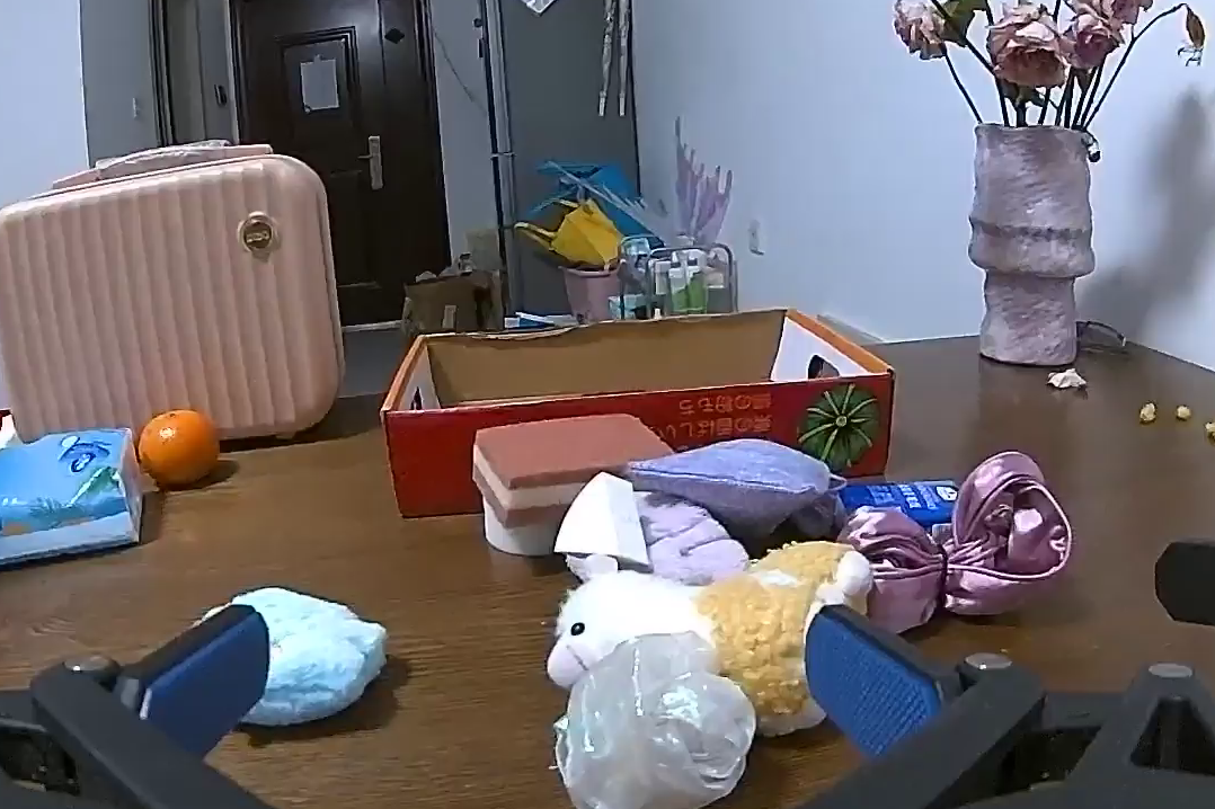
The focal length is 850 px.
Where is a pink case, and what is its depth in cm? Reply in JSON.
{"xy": [165, 279], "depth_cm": 62.2}
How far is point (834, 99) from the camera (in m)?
1.529
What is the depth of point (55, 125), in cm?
241.1
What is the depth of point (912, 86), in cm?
123.3
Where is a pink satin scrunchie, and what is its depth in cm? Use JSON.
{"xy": [1004, 544], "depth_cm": 34.5}
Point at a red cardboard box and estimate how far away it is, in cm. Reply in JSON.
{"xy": [791, 397], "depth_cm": 50.8}
